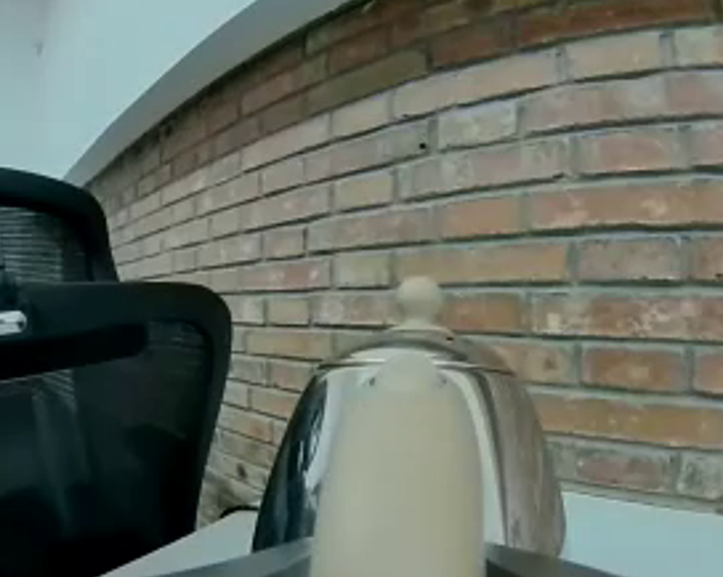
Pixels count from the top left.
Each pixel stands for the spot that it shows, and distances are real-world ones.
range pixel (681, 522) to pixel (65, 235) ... 28.0 in
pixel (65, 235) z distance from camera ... 14.9 in
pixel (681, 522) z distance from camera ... 11.9 in
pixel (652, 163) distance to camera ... 14.5 in
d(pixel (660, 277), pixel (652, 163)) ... 4.9 in
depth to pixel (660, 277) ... 14.2 in
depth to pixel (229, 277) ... 32.8 in
